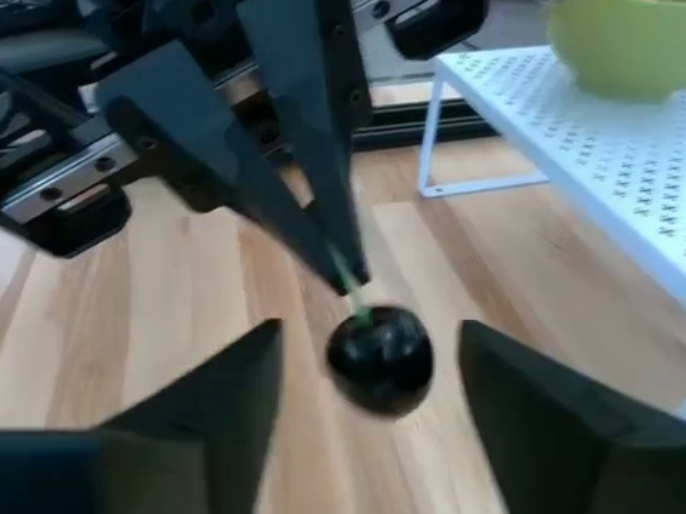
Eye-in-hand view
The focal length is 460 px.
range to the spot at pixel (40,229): 15.5 centimetres
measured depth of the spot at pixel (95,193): 16.0 centimetres
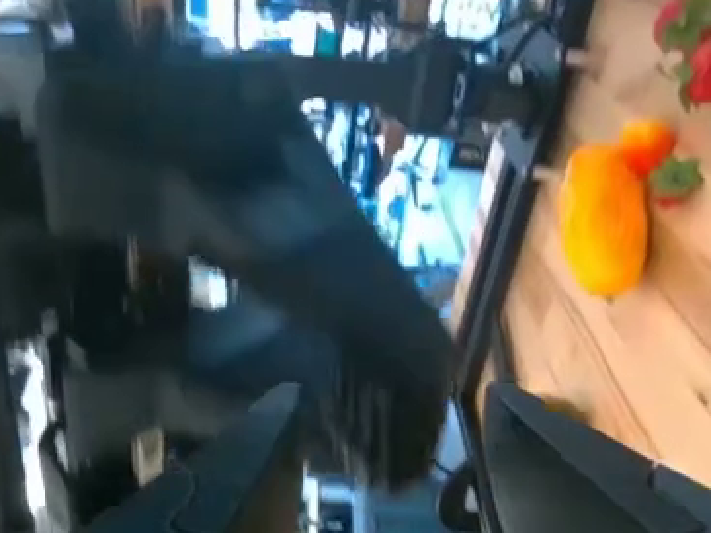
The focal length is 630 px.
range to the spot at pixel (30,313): 14.3 centimetres
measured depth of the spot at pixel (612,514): 6.5 centimetres
